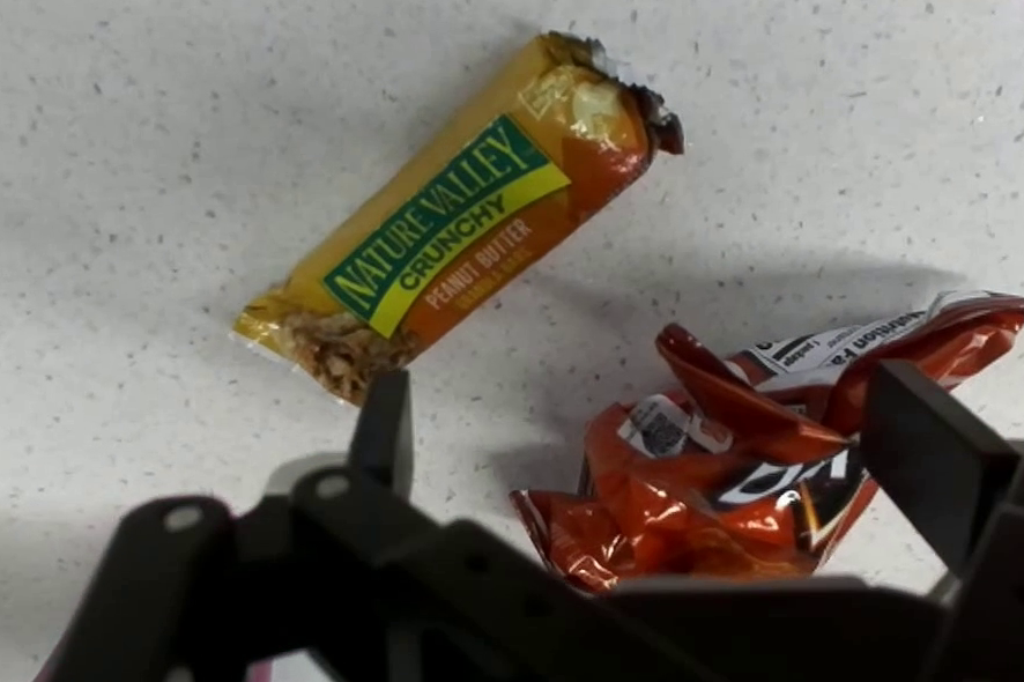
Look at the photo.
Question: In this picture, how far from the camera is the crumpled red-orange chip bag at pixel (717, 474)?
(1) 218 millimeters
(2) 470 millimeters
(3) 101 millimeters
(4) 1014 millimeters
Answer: 1

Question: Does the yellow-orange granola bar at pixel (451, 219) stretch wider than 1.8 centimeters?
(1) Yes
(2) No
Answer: 1

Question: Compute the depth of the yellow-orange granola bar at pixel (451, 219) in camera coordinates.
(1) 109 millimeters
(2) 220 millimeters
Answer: 2

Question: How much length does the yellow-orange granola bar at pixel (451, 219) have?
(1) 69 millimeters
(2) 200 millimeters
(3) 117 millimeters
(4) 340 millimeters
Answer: 3

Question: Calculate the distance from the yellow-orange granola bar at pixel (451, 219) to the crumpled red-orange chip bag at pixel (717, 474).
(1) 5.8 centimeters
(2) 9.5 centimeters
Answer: 2

